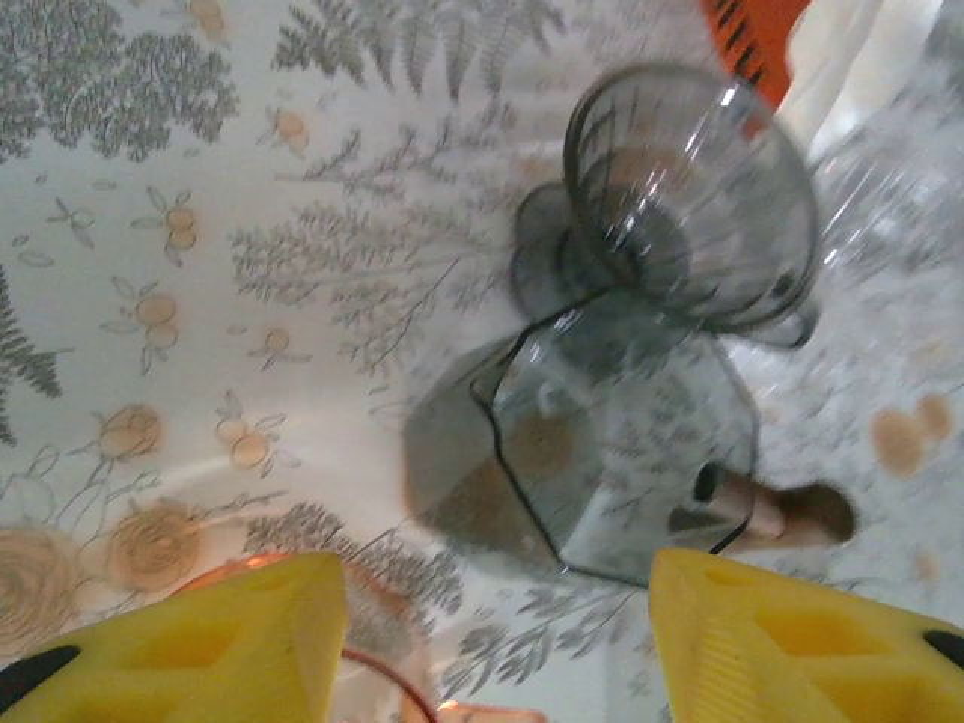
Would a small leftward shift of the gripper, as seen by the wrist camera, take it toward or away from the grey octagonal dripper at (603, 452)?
away from
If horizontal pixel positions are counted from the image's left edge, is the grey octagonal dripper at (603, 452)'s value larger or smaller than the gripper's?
larger
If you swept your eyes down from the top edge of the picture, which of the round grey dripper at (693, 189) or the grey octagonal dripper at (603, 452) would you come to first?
the round grey dripper
